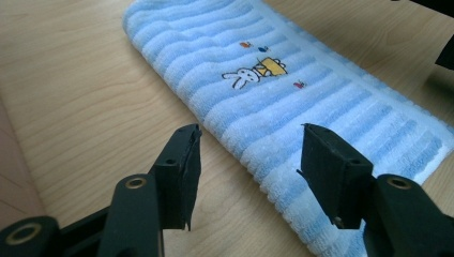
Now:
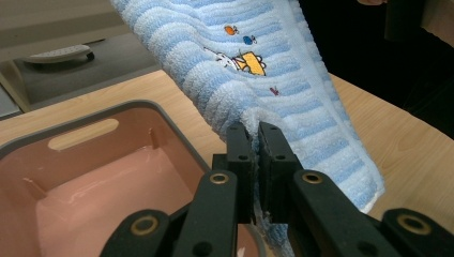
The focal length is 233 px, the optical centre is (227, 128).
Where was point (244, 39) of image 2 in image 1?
moved
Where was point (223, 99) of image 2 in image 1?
moved
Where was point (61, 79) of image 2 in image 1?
out of view
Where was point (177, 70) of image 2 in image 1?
moved
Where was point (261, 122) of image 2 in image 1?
moved
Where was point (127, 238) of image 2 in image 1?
on the gripper
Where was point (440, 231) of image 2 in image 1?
on the gripper
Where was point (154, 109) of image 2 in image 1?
out of view
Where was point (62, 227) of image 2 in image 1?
out of view
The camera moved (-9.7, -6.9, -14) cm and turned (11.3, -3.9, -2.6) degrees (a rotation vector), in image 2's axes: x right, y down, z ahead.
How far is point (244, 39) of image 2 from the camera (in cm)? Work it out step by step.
Same point in image 1: it moved, so can't triangulate
Depth by eye: about 16.6 cm
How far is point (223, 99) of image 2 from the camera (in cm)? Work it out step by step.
Same point in image 1: it moved, so can't triangulate
Depth by eye: about 10.9 cm
